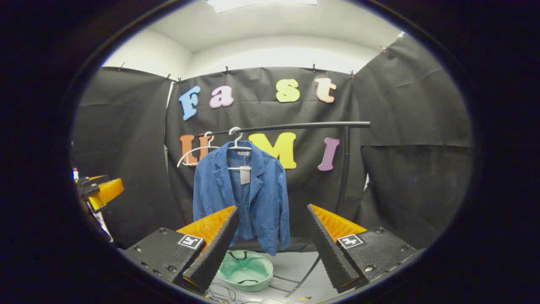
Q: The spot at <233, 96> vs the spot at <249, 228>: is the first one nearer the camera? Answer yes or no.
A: no
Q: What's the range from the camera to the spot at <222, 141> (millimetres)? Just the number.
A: 1004
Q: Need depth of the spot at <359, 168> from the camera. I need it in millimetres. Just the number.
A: 909
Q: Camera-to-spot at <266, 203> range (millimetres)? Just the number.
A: 555
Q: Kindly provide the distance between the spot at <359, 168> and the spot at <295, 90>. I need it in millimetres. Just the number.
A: 888
